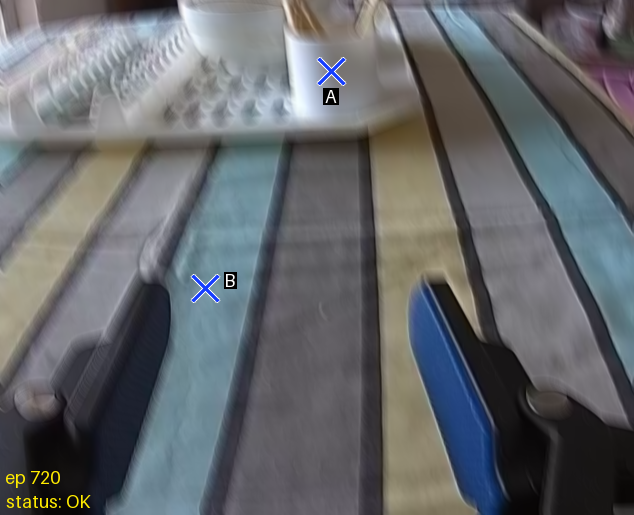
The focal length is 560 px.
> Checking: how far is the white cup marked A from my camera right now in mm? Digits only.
371
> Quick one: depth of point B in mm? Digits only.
266
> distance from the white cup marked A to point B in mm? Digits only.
188
